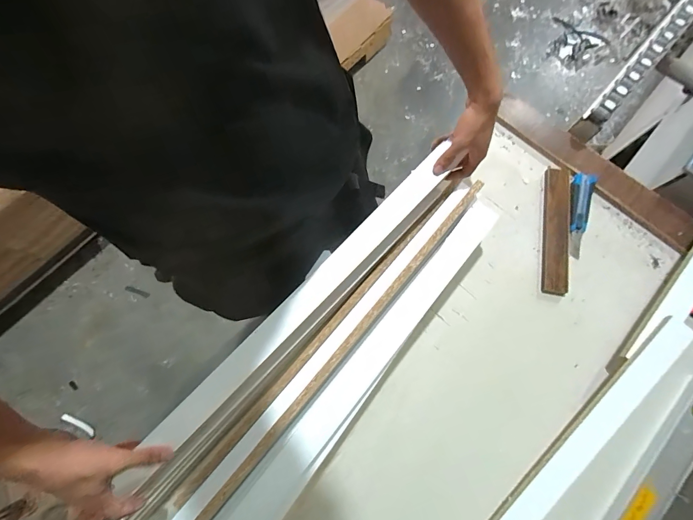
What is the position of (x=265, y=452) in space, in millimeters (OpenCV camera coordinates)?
(-120, 286, 499)

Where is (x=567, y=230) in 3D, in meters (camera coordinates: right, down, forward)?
(0.446, -0.060, 0.678)

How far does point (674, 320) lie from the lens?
0.558 m

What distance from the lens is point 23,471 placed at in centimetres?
34.0

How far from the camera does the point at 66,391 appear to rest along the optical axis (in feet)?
4.117

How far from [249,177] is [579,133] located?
0.742 meters

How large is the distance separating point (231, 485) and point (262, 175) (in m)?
0.437

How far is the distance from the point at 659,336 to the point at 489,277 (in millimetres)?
277

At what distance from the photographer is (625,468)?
1.836ft

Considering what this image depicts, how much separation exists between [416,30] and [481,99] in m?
1.596

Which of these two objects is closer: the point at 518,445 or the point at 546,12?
the point at 518,445

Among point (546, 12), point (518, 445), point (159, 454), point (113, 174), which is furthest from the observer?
point (546, 12)

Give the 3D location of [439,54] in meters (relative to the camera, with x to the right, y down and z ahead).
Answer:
(0.481, -1.063, 1.743)

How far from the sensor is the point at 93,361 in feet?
4.394

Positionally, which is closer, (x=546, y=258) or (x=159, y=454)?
(x=159, y=454)

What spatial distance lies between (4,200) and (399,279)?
1.303m

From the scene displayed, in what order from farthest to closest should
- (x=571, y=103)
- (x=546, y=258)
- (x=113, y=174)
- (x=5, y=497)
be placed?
(x=571, y=103) → (x=5, y=497) → (x=546, y=258) → (x=113, y=174)

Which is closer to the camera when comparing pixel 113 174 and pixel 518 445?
pixel 113 174

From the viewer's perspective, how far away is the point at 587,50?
5.769ft

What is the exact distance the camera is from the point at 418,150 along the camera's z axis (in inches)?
63.81

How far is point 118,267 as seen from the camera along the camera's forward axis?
1.447m

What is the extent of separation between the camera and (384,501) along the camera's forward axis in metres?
0.576

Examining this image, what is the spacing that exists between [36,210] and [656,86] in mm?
2274
